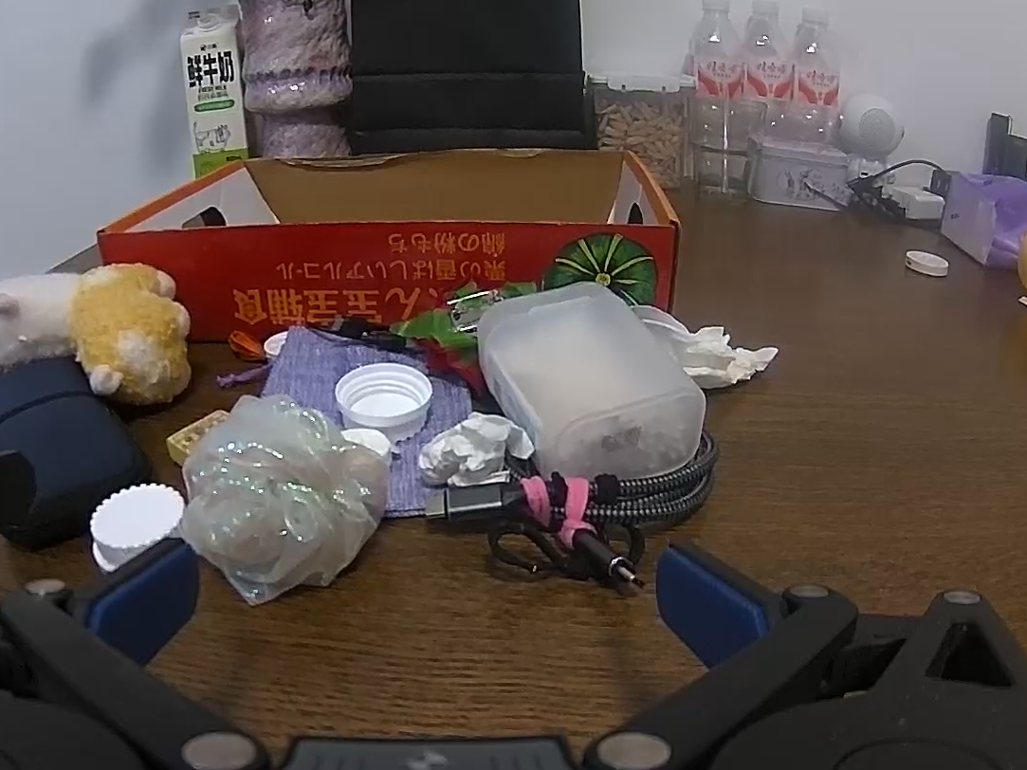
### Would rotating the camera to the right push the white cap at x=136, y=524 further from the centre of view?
yes

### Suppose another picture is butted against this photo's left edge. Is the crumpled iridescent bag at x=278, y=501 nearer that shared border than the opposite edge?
yes

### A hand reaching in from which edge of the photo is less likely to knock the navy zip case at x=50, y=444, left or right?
right

